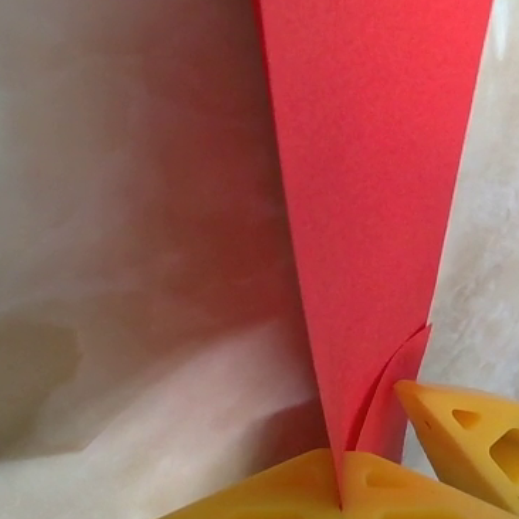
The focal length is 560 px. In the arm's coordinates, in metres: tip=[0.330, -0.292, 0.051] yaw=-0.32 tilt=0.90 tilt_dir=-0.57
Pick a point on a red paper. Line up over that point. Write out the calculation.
Red paper: at (373, 14)
Spot straight below the gripper: (202, 375)
Offset right in the picture ≈ 0.042 m
Offset up in the picture ≈ 0.061 m
Picture right, in the arm's axes = (cos(yaw), sin(yaw)) = (cos(-0.32), sin(-0.32)) = (0.949, -0.315)
Picture up, in the arm's axes = (-sin(yaw), cos(yaw)) = (0.315, 0.949)
Move = offset right × picture right + offset up × picture up = 0.042 × (0.949, -0.315) + 0.061 × (0.315, 0.949) = (0.059, 0.045) m
New position = tip + move = (0.330, -0.292) + (0.059, 0.045) = (0.389, -0.247) m
Distance to move = √(0.059² + 0.045²) = 0.074 m
Lined up already (within 0.02 m)? 0.074 ≥ 0.02, so no
